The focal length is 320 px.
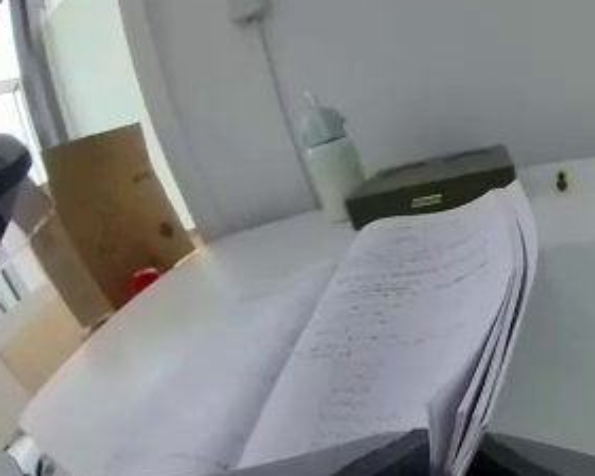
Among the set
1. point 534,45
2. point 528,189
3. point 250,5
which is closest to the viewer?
point 528,189

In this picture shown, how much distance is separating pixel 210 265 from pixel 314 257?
0.986 feet

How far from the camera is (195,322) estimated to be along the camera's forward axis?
408 millimetres

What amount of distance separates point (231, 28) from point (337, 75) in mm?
283

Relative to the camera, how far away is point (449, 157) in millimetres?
485

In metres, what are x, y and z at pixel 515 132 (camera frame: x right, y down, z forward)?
(0.425, -0.239, 0.545)

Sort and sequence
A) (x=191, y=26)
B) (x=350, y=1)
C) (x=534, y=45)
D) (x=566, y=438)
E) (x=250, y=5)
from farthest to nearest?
(x=191, y=26) → (x=250, y=5) → (x=350, y=1) → (x=534, y=45) → (x=566, y=438)

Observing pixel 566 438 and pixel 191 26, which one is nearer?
pixel 566 438

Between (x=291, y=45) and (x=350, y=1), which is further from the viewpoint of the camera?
(x=291, y=45)

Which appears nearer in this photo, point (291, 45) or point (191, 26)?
point (291, 45)

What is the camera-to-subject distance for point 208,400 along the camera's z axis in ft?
0.803

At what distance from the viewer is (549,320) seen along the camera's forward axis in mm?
147

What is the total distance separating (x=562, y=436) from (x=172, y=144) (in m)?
0.978

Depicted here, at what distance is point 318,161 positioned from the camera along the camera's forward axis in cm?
52.4

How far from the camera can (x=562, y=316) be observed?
0.472 ft

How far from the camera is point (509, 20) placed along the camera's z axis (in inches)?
18.78

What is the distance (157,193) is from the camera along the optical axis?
1.031m

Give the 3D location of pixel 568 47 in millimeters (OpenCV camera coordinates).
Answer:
(481, -413, 437)

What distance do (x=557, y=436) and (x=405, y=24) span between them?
2.354ft

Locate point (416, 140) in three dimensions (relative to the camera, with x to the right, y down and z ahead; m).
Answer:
(0.238, -0.215, 0.648)

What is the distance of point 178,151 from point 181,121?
75mm

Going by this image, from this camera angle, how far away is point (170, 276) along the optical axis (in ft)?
2.479

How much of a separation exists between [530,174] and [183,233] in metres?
0.975
